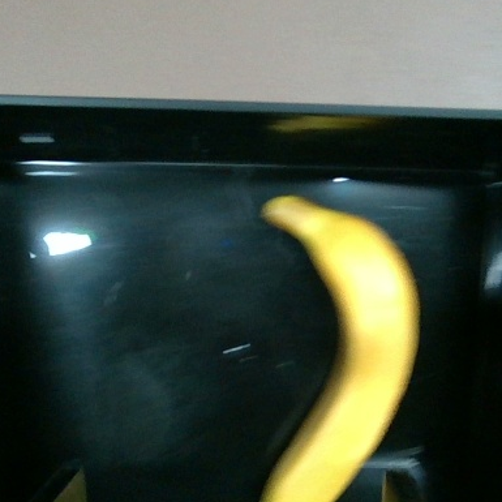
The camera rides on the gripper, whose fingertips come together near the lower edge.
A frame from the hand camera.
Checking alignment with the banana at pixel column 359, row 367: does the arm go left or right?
Right.
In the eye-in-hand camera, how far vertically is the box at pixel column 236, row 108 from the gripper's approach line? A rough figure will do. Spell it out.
Up: thirteen centimetres.
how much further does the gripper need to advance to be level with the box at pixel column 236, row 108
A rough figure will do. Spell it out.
Three centimetres.
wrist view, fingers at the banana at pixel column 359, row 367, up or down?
Up.
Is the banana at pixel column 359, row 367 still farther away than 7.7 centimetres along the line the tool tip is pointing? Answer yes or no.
Yes.
